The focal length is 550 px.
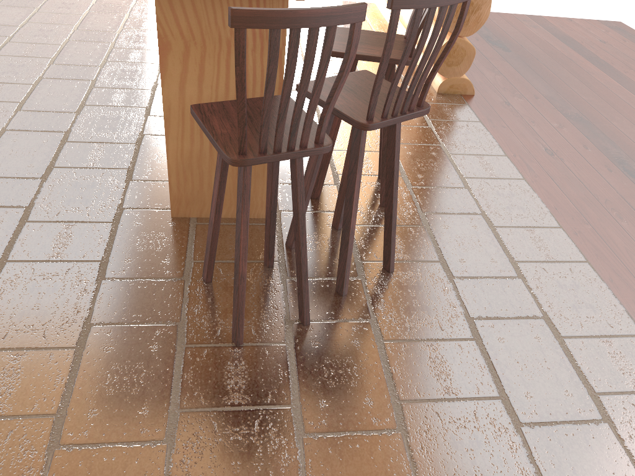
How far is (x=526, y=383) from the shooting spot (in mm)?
2219

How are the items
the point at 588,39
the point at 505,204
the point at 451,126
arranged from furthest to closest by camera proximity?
the point at 588,39 > the point at 451,126 > the point at 505,204

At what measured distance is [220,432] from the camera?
1913mm

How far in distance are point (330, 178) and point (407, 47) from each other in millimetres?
1514

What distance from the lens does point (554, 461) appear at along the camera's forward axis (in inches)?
76.9

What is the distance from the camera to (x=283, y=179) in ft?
10.7

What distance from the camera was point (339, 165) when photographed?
11.3 feet

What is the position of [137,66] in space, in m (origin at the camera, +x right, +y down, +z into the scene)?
(-1.43, -1.37, 4.37)

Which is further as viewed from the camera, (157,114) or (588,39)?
(588,39)

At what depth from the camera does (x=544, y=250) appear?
116 inches

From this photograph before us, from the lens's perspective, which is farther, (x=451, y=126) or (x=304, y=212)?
(x=451, y=126)

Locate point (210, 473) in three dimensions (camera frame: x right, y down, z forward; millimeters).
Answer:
(-349, 767, 1793)

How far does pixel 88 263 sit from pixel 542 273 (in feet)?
7.24

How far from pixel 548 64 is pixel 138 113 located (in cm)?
398

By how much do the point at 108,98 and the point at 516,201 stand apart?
2.84 m

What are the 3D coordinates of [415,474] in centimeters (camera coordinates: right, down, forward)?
(33, 80, 186)

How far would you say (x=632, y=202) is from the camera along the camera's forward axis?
136 inches

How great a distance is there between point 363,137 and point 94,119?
2.22m

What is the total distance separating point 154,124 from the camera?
3634 millimetres

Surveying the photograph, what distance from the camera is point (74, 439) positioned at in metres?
1.84

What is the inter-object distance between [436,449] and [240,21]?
1539 mm

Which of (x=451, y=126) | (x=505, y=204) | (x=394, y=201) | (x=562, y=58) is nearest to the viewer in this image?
(x=394, y=201)

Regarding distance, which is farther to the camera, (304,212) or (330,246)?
(330,246)
